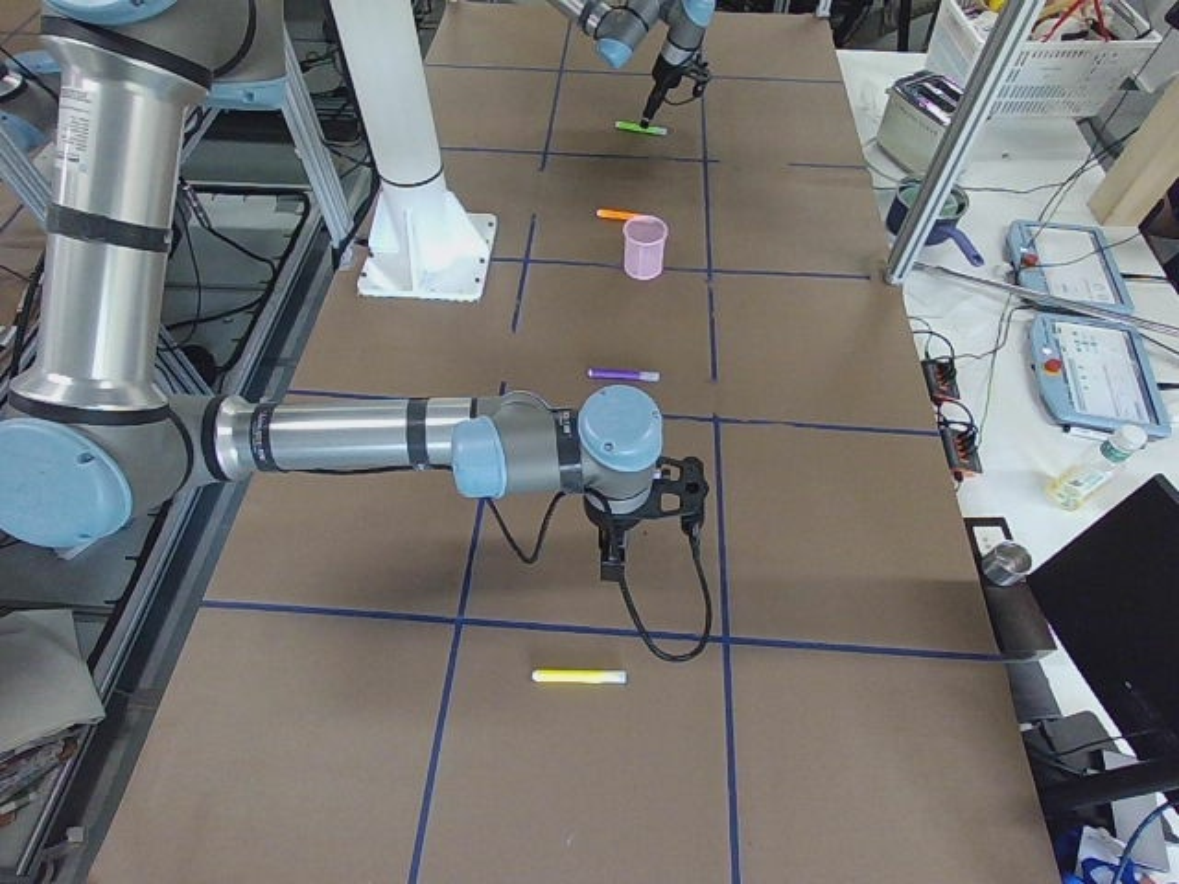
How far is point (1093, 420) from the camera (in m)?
1.33
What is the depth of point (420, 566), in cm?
107.7
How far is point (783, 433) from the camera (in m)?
1.23
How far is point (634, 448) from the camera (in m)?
0.59
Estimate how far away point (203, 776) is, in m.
0.91
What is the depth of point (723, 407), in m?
1.26
